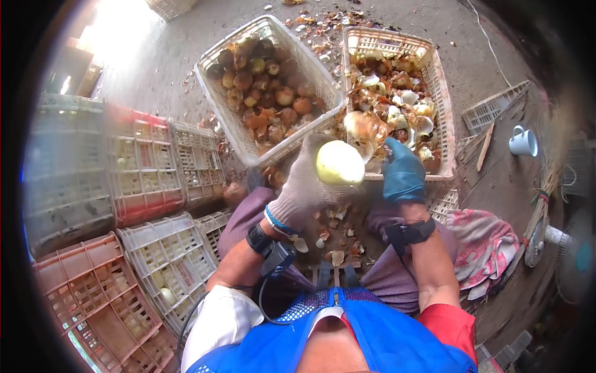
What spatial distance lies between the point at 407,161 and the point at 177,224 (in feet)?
1.970

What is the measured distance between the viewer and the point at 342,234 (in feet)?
2.565

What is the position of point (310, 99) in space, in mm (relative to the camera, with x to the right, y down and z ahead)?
(-18, -378, 708)

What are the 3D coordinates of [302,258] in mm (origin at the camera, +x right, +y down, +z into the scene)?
(-57, 296, 827)

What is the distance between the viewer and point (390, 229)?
33.2 cm

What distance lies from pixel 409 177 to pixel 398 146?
0.215ft

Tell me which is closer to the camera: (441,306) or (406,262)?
(441,306)

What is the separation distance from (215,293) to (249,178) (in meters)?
0.573

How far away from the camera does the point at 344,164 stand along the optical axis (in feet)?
0.868

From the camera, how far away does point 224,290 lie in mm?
245

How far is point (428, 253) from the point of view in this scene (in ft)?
0.917

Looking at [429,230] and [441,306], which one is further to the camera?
[429,230]

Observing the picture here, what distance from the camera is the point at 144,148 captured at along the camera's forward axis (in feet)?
1.224

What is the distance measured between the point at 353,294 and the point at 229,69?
0.794 metres

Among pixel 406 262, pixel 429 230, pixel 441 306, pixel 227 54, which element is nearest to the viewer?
pixel 441 306

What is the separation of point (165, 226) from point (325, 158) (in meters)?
0.456

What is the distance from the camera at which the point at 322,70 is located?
1.581 ft

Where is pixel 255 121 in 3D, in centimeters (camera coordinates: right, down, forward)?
(-22.2, -26.4, 65.6)

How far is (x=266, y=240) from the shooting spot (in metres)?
0.291

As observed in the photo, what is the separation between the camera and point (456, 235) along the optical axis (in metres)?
0.388

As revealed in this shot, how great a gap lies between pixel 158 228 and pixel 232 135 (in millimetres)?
340

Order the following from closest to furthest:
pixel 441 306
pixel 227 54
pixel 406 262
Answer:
pixel 441 306 < pixel 406 262 < pixel 227 54

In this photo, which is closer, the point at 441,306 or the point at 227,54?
the point at 441,306
